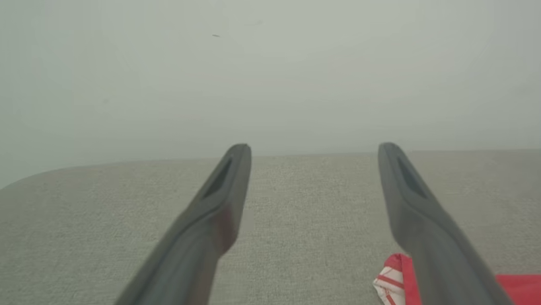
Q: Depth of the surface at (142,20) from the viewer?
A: The surface at (142,20) sits about 57.8cm away.
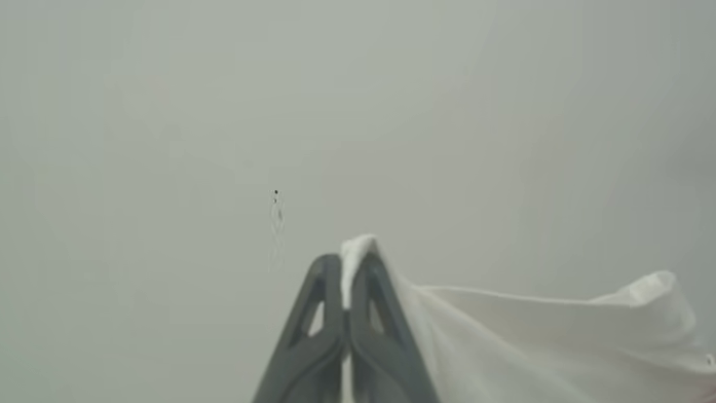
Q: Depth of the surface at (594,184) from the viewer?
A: The surface at (594,184) sits about 67.0cm away.
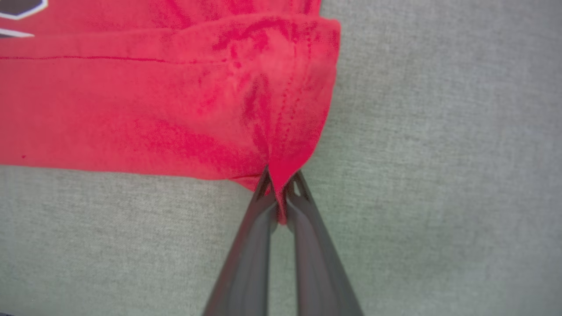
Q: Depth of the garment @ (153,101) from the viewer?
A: The garment @ (153,101) sits about 9.5cm away.
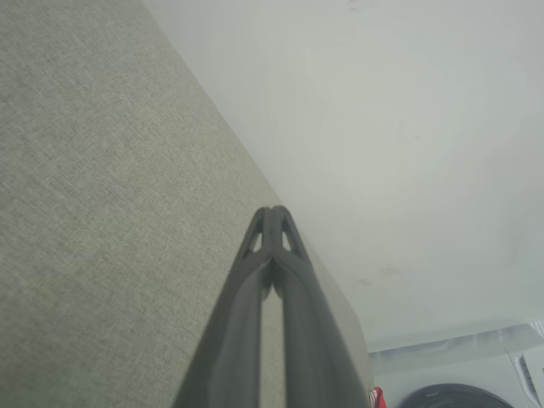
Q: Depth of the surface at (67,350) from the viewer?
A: The surface at (67,350) sits about 14.2cm away.
